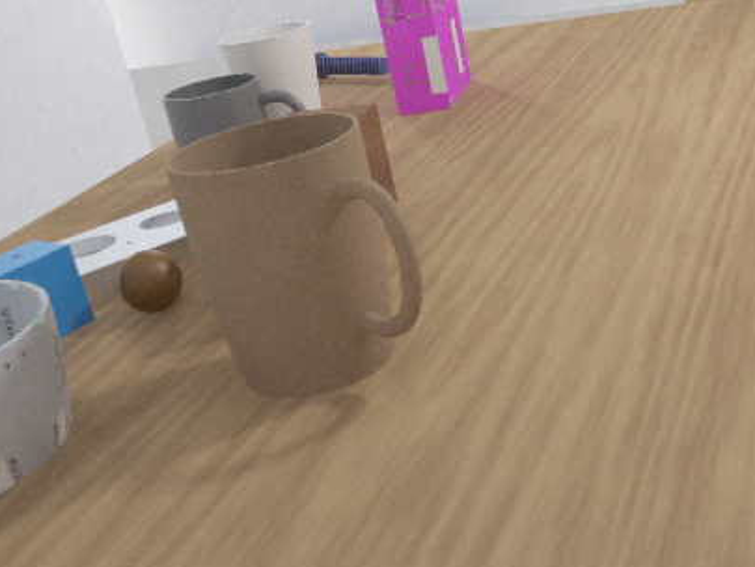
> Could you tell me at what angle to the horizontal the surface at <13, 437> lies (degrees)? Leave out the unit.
80
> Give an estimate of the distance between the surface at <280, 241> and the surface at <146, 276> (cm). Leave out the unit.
20.4
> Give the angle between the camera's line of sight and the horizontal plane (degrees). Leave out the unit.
20
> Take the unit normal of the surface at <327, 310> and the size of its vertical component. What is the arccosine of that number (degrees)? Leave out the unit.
85
